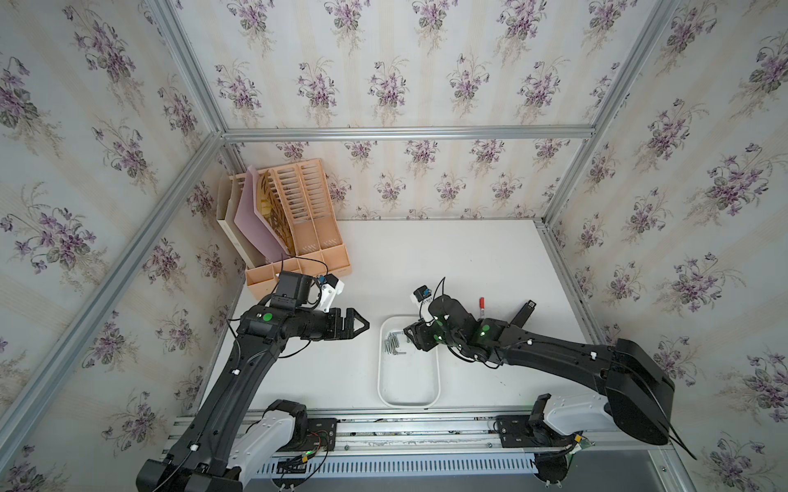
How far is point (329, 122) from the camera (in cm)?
96.9
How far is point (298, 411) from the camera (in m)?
0.650
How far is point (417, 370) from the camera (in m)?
0.848
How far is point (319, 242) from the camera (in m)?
1.135
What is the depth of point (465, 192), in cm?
117.8
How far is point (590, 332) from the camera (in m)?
0.948
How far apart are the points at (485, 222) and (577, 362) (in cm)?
83.5
